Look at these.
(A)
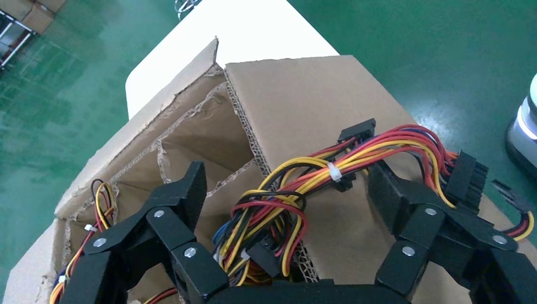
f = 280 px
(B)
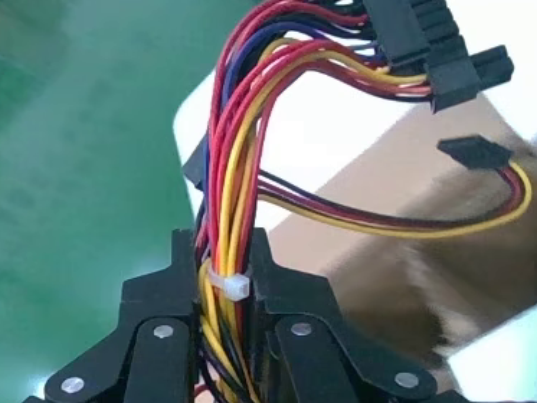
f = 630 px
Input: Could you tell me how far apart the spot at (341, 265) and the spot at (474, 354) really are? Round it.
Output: Approx. 0.10 m
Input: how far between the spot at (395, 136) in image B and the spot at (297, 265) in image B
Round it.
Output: Approx. 0.12 m
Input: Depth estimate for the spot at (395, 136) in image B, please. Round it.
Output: Approx. 0.48 m
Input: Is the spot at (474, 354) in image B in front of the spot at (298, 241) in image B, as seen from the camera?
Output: Yes
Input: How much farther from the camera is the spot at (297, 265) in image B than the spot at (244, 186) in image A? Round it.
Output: 0.25 m
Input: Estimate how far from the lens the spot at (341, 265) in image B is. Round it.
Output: Approx. 0.42 m
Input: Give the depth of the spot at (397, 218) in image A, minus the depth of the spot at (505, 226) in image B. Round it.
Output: -0.29 m
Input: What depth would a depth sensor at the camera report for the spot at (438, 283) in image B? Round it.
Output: Approx. 0.39 m
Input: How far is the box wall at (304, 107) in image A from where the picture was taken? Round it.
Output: Approx. 0.20 m
